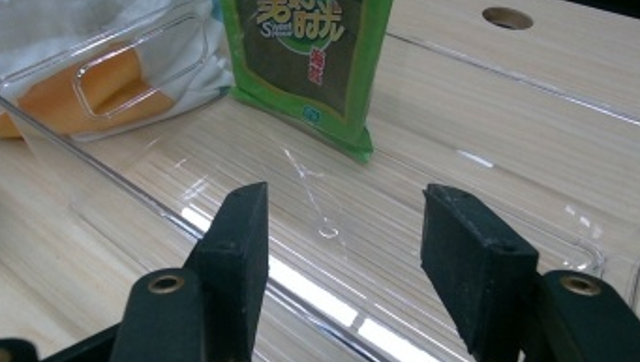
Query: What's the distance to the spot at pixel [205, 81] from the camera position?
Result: 28.4 cm
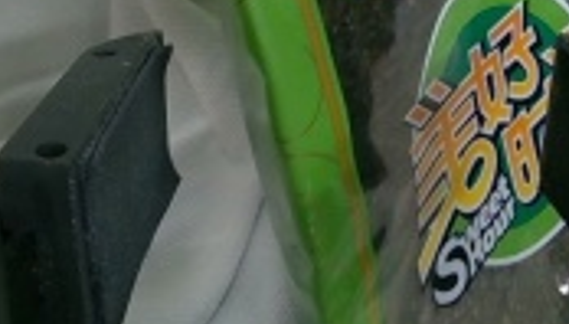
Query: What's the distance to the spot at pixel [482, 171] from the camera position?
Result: 10.8 cm
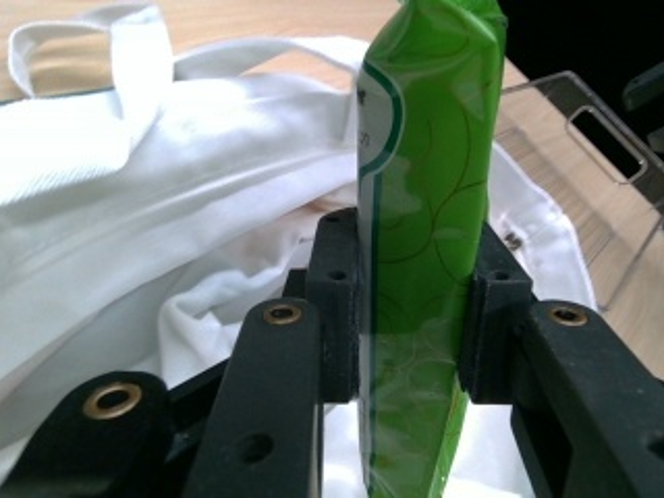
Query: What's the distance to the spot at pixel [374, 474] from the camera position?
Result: 11.2 cm
